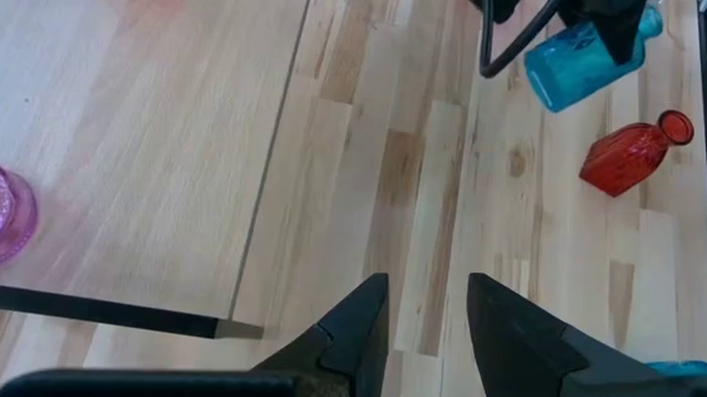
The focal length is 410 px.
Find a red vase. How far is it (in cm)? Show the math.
Position in the image: (627, 155)
Opposite edges: (622, 128), (651, 174)
Span in the image = √((651 - 622)² + (174 - 128)²) = 54 px
Actual span ≈ 5.7 cm
Distance = focal length × actual span / span in the image = 410 × 5.7 / 54 = 43.3 cm
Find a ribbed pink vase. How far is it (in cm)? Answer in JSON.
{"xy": [13, 196], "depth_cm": 22.6}
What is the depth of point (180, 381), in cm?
3.7
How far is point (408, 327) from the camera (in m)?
0.40
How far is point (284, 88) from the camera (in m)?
0.29
